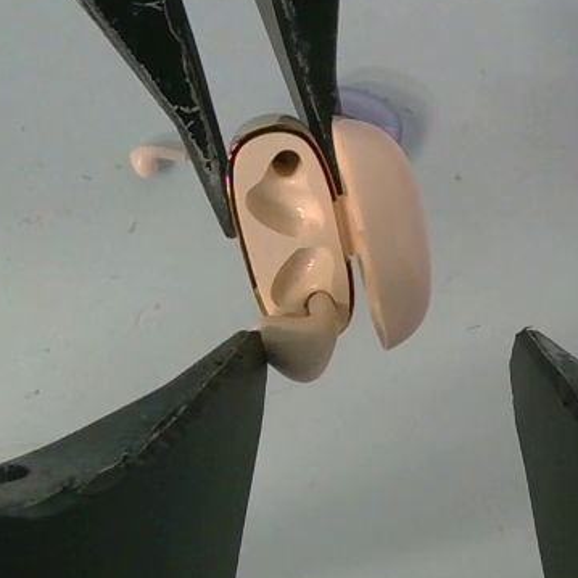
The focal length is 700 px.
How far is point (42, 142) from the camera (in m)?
0.386
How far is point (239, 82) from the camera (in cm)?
42.1
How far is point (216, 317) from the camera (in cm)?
42.7
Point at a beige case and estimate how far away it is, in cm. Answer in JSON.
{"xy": [316, 224], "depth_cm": 15.5}
